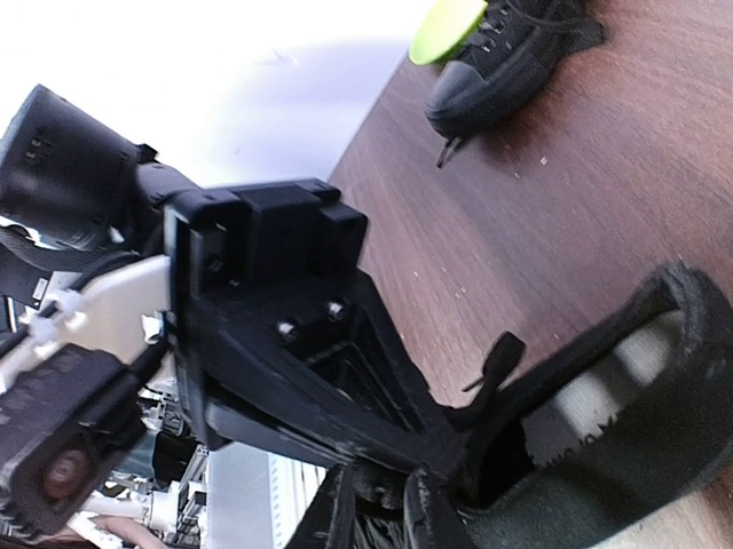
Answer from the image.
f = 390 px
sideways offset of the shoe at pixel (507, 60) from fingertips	0.083 metres right
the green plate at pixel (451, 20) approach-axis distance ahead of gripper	0.390 metres
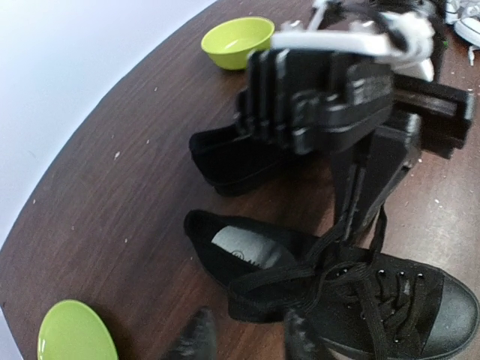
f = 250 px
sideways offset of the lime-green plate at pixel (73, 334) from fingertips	0.210 metres left
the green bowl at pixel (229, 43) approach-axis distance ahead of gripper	0.373 metres
